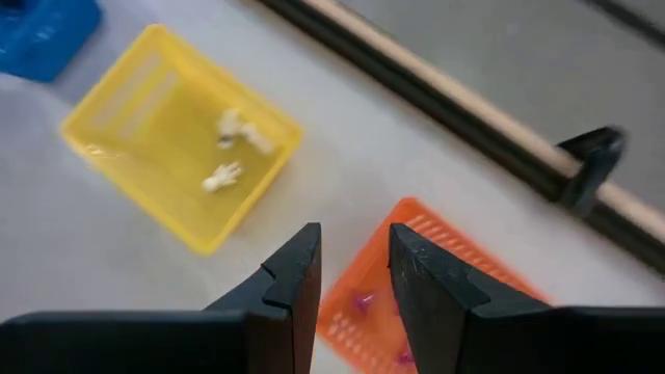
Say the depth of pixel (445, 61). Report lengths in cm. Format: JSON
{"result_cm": 121.0}
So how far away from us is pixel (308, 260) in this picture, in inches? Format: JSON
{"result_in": 3.1}
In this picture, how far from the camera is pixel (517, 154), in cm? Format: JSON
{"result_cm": 28.1}
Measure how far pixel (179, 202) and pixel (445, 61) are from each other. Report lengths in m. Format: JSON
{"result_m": 1.174}
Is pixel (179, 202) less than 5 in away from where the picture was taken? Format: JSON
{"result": false}
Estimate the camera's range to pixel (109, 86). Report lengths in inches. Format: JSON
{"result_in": 10.1}
